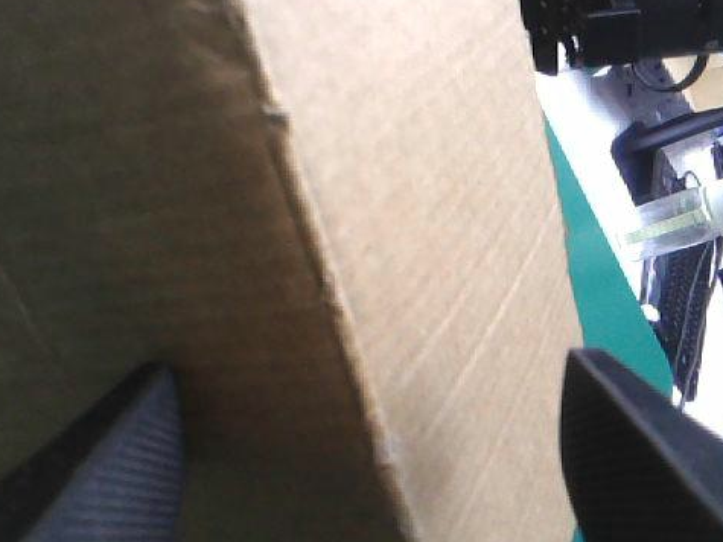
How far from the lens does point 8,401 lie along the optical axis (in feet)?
0.431

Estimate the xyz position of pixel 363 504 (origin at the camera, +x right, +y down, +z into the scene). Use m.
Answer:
(0.000, 0.036, 0.119)

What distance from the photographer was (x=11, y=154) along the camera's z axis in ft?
0.351

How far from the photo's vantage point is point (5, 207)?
112 mm

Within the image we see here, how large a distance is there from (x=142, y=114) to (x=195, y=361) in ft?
0.125

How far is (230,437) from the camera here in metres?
0.120

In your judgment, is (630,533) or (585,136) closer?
(630,533)

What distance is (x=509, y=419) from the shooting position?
0.170 meters

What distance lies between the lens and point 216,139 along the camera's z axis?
96 millimetres

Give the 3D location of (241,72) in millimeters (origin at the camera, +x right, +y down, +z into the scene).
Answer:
(-15, -25, 91)

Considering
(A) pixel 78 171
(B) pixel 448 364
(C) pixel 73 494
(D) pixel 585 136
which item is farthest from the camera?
(D) pixel 585 136

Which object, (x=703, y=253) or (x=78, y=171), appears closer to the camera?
(x=78, y=171)

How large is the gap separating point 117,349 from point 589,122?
2.590ft

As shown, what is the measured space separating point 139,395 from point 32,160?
36 mm

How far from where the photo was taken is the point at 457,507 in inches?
5.48

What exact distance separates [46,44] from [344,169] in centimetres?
4.3

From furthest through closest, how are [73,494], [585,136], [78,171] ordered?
[585,136] → [78,171] → [73,494]

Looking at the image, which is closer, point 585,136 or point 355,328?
point 355,328

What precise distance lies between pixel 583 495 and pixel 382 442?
30mm

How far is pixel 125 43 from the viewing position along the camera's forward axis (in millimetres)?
94

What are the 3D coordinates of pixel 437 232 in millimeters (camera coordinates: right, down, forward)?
(14, -7, 142)

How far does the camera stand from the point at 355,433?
0.371ft

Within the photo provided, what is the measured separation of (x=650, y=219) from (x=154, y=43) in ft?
2.501
